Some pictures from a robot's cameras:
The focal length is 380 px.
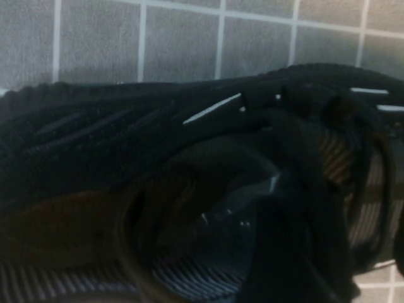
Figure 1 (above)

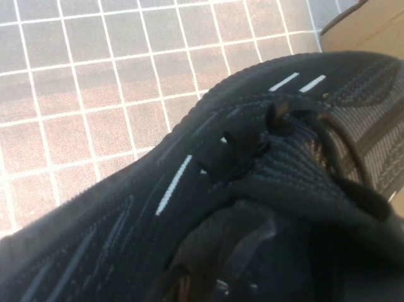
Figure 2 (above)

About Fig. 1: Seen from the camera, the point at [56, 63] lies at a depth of 18.0 centimeters.
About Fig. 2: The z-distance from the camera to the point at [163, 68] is 39.4 centimeters.
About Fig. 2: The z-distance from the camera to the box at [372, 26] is 35.8 centimeters.
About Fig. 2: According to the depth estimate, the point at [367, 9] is 36.0 centimeters from the camera.
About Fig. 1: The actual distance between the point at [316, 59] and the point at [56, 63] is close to 13.4 centimeters.
